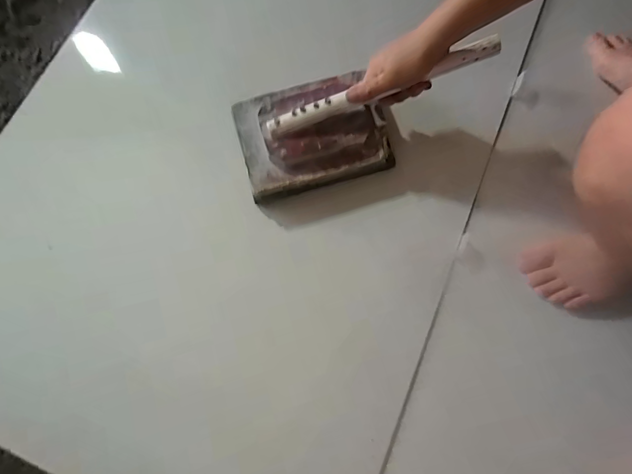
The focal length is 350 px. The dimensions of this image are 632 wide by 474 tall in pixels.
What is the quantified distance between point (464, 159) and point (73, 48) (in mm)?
714

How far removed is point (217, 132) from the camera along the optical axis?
88.9 centimetres

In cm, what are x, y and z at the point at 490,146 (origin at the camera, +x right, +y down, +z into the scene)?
(27.9, -14.4, 56.8)

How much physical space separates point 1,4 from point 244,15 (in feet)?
1.85

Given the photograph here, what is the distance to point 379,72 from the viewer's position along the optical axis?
45.7cm

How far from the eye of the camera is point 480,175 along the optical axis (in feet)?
1.83

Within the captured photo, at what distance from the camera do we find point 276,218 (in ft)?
1.78

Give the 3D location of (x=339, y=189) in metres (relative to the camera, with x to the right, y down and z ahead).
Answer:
(0.036, -0.075, 0.554)

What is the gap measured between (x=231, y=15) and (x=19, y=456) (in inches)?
41.38

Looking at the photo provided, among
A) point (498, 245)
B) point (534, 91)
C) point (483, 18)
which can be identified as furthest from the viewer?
point (534, 91)

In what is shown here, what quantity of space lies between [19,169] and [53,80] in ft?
0.55

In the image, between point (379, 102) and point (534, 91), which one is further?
point (534, 91)

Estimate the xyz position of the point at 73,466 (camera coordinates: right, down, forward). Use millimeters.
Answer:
(-322, 304, 470)

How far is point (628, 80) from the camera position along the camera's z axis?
535 millimetres

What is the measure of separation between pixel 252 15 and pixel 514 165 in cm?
86.2

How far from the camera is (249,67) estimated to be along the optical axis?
3.682 feet

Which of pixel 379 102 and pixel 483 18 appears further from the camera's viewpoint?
pixel 379 102

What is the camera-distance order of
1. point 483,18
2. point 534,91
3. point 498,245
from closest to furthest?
point 483,18, point 498,245, point 534,91

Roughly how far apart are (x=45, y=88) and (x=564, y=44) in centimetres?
88.9

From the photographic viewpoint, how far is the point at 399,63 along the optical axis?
45.0 centimetres

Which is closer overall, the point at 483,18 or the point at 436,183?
the point at 483,18

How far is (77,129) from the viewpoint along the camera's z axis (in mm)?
686

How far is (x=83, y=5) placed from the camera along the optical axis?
69.4cm
